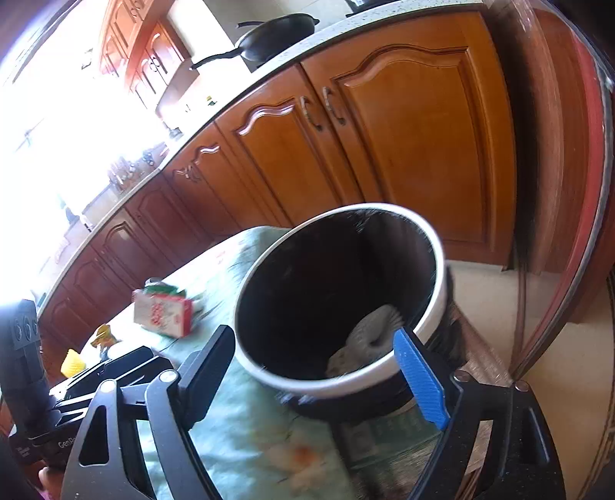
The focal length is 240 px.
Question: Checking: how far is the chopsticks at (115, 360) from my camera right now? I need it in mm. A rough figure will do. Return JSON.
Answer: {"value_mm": null}

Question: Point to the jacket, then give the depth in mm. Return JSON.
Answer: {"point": null, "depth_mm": null}

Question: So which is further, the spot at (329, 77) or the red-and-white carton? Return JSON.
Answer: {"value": "spot at (329, 77)"}

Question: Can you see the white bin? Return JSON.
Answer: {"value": true}

